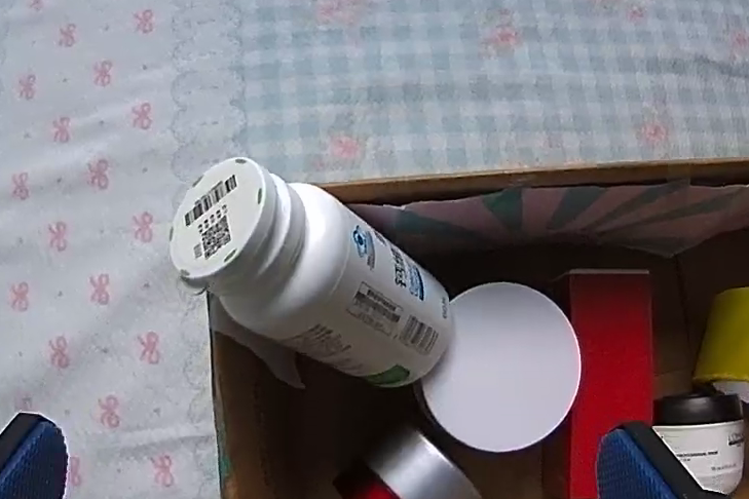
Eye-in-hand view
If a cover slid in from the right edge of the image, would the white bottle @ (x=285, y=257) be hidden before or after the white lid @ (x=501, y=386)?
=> After.
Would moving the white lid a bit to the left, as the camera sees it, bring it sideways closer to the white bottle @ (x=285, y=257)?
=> Yes.
